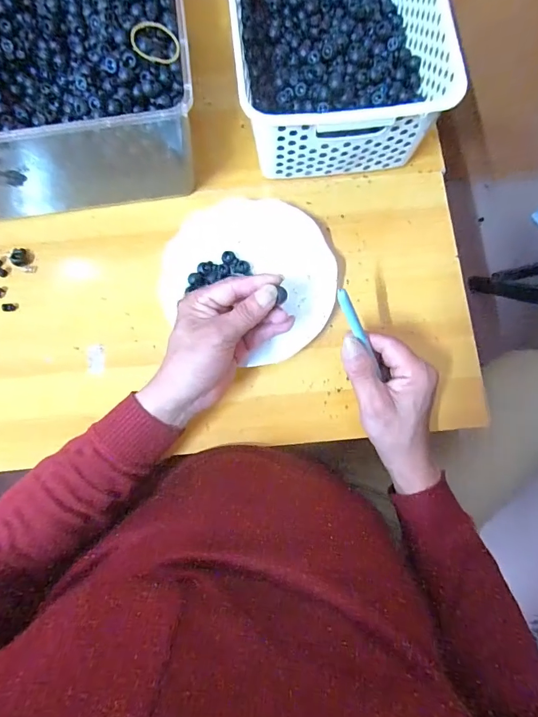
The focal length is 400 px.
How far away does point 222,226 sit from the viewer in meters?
0.448

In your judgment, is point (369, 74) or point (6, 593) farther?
point (369, 74)

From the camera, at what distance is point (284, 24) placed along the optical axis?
0.446m

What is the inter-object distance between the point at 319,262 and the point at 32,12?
0.406 meters

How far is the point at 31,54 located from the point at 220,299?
37.5cm

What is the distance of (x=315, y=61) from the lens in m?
0.419

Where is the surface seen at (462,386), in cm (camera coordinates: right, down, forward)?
(20.5, 2.9, 42.8)

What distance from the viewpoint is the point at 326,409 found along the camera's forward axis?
0.426 metres

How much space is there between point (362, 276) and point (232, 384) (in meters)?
0.188

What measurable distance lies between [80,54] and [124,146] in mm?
120

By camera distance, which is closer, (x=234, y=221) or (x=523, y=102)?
(x=234, y=221)

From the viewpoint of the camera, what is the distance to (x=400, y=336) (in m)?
0.439

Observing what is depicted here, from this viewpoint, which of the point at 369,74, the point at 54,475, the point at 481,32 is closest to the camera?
the point at 54,475

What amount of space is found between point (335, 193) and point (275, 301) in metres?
0.205

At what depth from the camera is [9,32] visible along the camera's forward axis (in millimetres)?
442

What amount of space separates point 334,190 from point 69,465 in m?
0.400

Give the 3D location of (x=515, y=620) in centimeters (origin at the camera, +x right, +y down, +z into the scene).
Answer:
(21.4, 22.7, 35.3)

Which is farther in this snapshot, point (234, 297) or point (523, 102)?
point (523, 102)

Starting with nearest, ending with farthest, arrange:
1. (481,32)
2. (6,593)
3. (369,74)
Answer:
1. (6,593)
2. (369,74)
3. (481,32)

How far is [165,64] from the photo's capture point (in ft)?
1.285

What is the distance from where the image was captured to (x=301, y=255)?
441 mm

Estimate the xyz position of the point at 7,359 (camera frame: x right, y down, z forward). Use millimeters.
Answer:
(-296, 1, 458)

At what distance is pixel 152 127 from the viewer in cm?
39.5
